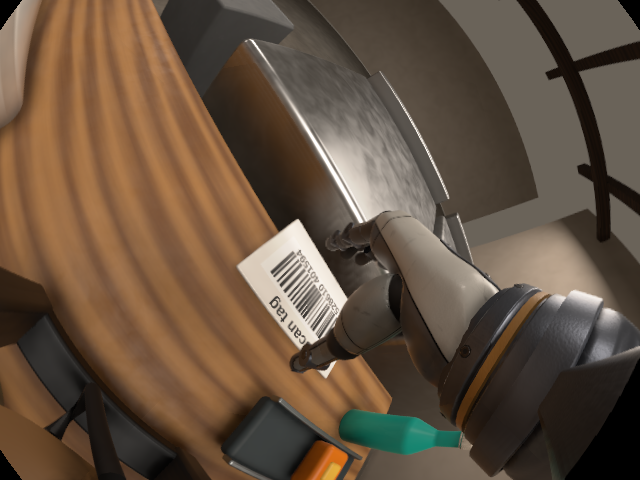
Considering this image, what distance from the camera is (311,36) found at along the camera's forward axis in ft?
10.085

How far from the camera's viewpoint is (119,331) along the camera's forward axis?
0.148 meters

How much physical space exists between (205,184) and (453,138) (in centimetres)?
675.7

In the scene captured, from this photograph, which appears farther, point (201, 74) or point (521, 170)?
point (521, 170)

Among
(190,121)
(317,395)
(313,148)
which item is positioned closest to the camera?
(190,121)

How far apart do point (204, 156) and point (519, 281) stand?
3.240 metres

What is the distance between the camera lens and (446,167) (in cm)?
565.3

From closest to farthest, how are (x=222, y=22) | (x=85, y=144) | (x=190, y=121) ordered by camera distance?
1. (x=85, y=144)
2. (x=190, y=121)
3. (x=222, y=22)

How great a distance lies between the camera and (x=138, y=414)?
0.419 feet

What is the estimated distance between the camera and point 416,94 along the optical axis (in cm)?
504.3

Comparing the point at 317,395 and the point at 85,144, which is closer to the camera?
the point at 85,144

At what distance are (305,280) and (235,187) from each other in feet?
0.555

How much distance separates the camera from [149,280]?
0.188 meters

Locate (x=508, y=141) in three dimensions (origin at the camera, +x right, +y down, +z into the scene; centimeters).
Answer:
(506.4, -264.6, 432.9)

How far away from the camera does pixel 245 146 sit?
1.355 feet

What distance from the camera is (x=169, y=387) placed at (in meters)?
0.165

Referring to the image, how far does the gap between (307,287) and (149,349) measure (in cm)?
23.3

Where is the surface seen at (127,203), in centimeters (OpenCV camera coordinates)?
(-20.6, -3.9, 18.5)

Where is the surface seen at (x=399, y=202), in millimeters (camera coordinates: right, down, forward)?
(198, -94, 547)

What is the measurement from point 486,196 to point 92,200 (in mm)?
7369

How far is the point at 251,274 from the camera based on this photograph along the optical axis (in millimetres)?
277

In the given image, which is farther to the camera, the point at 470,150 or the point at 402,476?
the point at 470,150

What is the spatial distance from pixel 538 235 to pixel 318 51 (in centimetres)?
460.1
